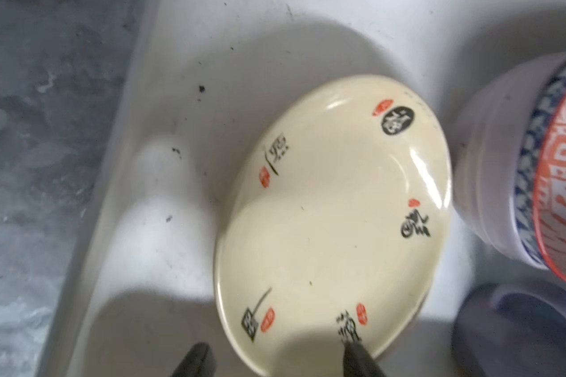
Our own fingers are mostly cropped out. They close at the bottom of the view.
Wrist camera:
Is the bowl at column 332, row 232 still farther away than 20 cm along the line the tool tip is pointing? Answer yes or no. No
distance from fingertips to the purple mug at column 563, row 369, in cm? 20.6 cm
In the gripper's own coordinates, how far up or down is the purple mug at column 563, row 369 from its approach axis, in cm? Down by 8.9 cm
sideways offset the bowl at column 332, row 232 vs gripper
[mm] Right by 30 mm
